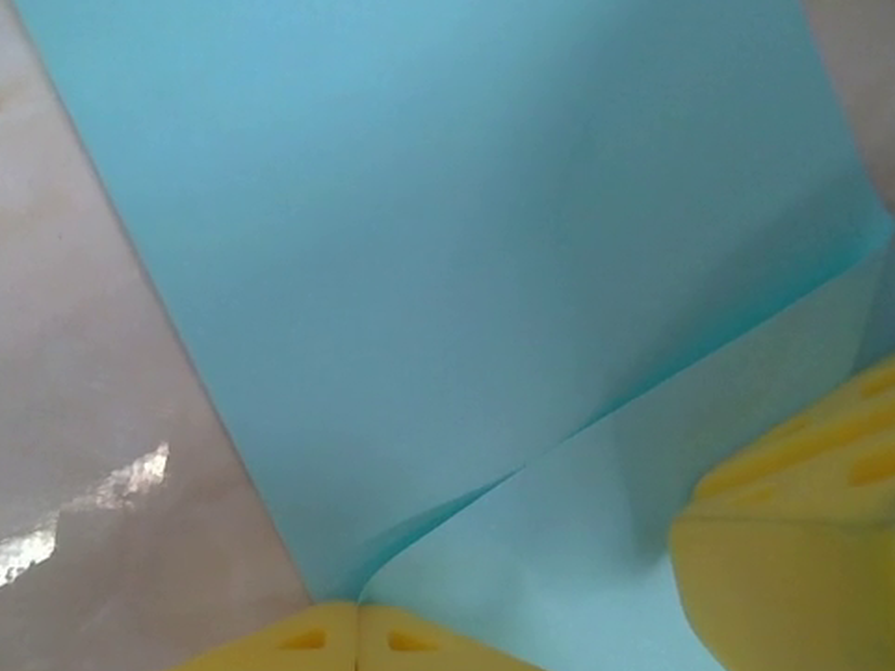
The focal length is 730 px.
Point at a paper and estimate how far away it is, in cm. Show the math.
Pixel: (452, 183)
Edge pixels: (226, 423), (842, 119)
Span in the image = √((842 - 226)² + (423 - 119)²) = 687 px
True span ≈ 9.4 cm
Distance = focal length · true span / span in the image = 730 · 9.4 / 687 = 10.0 cm
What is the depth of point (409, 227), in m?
0.094
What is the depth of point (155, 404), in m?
0.091
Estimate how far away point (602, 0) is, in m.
0.095
